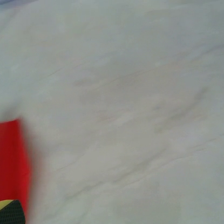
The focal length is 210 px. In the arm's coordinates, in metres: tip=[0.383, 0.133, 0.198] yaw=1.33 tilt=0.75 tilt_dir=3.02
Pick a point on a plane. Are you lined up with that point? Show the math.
Plane: pixel (0, 162)
Going straight down, the gripper lands at: (141, 198)
Error right in the image ≈ -0.183 m
Error up in the image ≈ 0.047 m
Image right, in the arm's axes = (cos(yaw), sin(yaw)) = (cos(1.33), sin(1.33)) = (0.238, 0.971)
Image up, in the arm's axes = (-sin(yaw), cos(yaw)) = (-0.971, 0.238)
Move = error right * image right + error up * image up = -0.183 * (0.238, 0.971) + 0.047 * (-0.971, 0.238) = (-0.089, -0.167) m
Target = tip + move = (0.383, 0.133) + (-0.089, -0.167) = (0.294, -0.034) m
Length of the move = sqrt((-0.089)^2 + (-0.167)^2) = 0.189 m
Lined up (within 0.02 m)? 0.189 >= 0.02, so no
